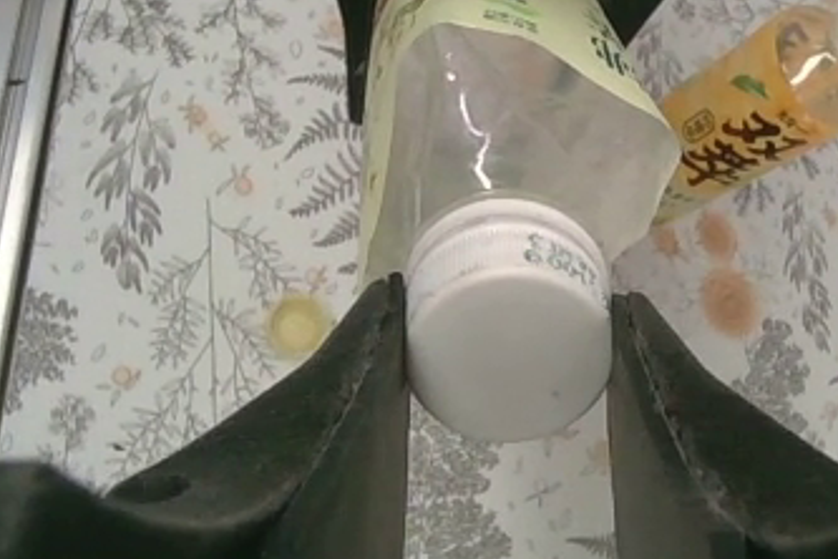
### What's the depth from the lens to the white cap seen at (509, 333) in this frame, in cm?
13.5 cm

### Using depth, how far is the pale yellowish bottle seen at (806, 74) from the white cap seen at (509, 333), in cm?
32.9 cm

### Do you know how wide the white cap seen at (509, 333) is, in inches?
1.1 in

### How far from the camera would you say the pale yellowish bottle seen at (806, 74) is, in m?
0.433 m

